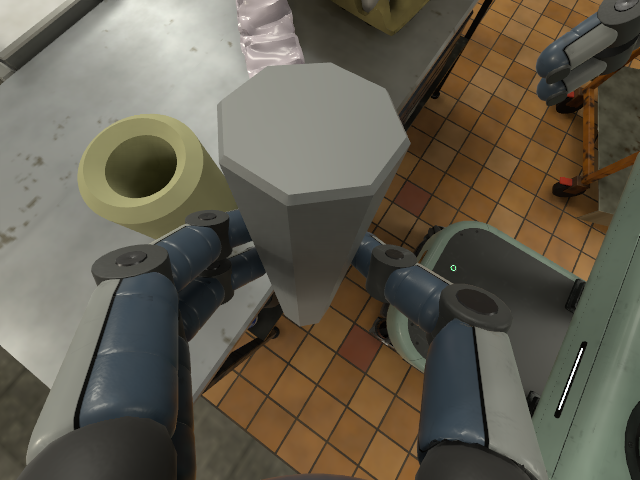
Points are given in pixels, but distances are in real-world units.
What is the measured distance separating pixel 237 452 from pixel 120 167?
39.15 inches

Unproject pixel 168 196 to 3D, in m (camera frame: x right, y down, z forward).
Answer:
(-0.110, -0.031, 0.185)

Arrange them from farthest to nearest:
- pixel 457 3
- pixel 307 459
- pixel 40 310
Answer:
pixel 307 459
pixel 457 3
pixel 40 310

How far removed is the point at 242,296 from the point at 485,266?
0.733 m

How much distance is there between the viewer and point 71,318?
10.69 inches

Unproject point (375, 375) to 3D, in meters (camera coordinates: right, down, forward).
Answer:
(0.197, 0.480, 0.905)

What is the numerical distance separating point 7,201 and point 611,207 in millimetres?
1552

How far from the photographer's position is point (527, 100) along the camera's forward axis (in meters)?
1.208

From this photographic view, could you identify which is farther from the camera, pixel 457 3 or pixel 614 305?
pixel 457 3

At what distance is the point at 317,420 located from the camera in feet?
2.846

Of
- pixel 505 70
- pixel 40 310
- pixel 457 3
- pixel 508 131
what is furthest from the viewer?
pixel 505 70

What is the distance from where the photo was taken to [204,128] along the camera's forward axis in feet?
1.087

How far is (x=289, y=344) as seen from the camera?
924mm

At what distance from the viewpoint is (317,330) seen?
0.938 m

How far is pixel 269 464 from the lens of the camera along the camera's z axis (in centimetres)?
83.5

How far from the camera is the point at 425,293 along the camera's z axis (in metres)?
0.088

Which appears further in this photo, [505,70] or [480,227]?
[505,70]

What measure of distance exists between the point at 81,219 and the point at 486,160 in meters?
1.348

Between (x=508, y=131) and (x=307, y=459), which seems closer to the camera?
(x=307, y=459)

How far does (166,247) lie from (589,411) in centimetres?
46.5

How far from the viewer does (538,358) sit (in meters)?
0.687

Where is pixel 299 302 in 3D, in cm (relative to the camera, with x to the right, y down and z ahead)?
(-1.0, 3.2, 13.0)

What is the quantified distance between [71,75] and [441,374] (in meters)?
0.537
